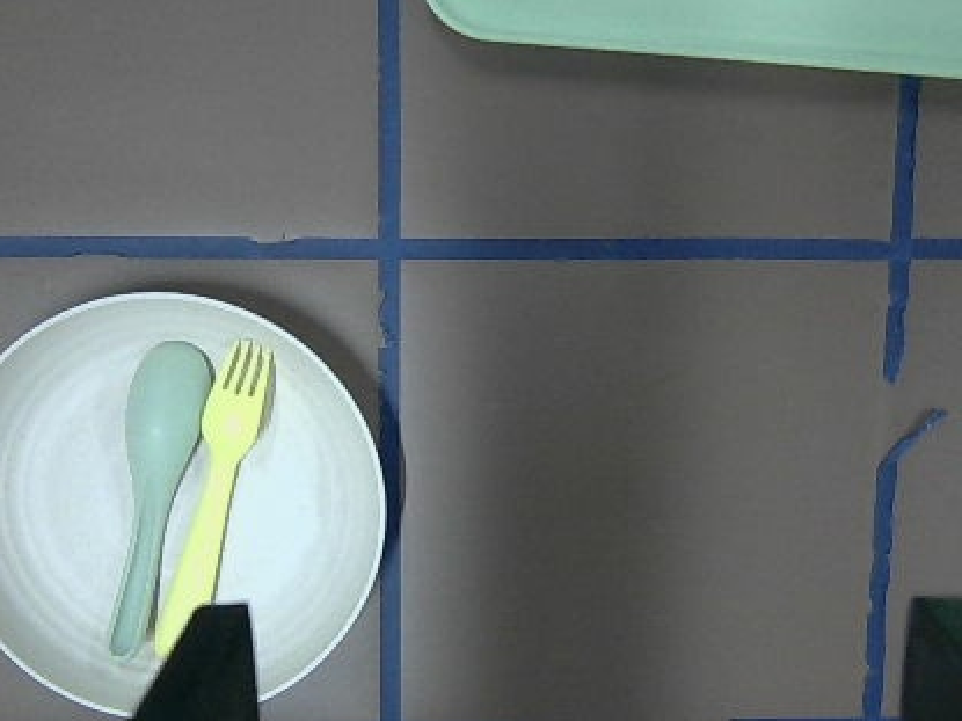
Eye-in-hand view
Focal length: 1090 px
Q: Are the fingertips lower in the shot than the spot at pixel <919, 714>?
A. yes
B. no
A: B
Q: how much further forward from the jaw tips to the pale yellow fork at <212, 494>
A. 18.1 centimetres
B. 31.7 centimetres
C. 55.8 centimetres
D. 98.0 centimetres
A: B
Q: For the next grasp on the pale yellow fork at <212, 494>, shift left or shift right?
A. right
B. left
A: B
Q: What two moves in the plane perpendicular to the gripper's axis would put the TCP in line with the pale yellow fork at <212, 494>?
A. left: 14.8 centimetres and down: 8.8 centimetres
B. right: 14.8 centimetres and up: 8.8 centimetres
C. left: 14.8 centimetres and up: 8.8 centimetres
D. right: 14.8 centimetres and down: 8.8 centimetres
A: A
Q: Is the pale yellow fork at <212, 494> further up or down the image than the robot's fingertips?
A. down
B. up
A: B
